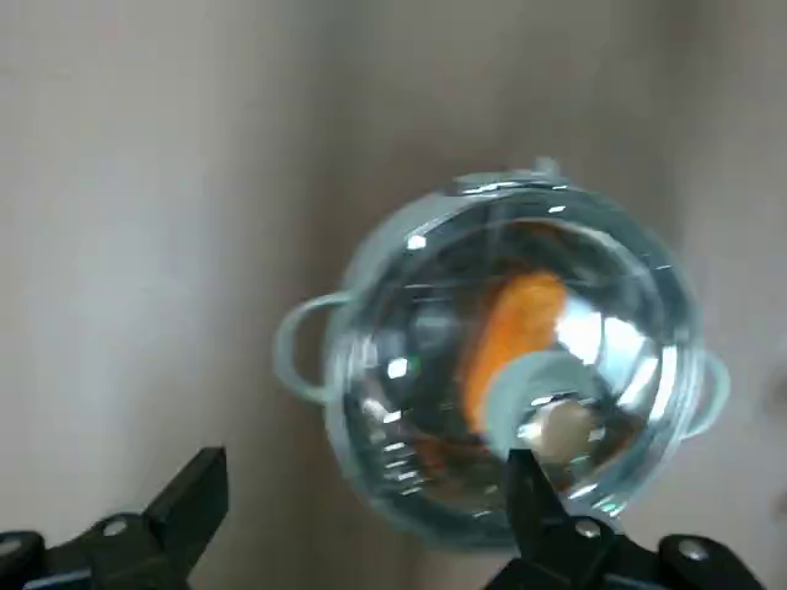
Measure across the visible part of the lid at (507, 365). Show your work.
Real size ≈ 25.7 cm
Edges: (329, 416), (692, 313)
Size in pixels = sqrt((692 - 329)^2 + (416 - 313)^2) = 377 px
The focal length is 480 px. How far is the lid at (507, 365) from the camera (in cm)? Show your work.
Distance = focal length * real size / size in pixels = 480 * 25.7 / 377 = 32.7 cm
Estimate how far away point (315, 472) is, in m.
0.447
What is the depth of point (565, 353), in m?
0.266
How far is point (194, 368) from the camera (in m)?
0.414
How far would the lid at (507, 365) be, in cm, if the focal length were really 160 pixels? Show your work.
Distance = focal length * real size / size in pixels = 160 * 25.7 / 377 = 10.9 cm
